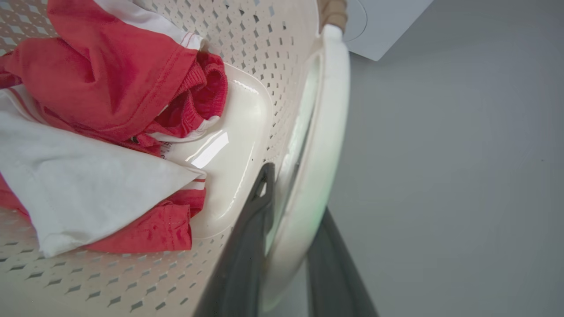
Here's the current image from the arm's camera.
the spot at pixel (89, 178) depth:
192 millimeters
